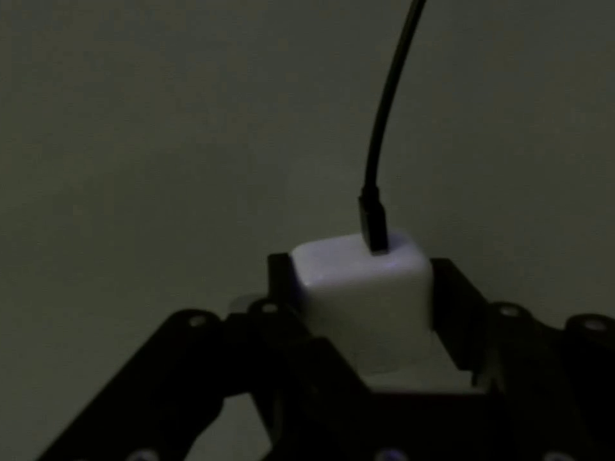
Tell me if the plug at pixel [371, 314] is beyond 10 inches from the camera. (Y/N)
N
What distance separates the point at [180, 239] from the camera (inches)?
Maybe 7.7 inches.
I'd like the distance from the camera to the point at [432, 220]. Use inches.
Depth: 7.7 inches.
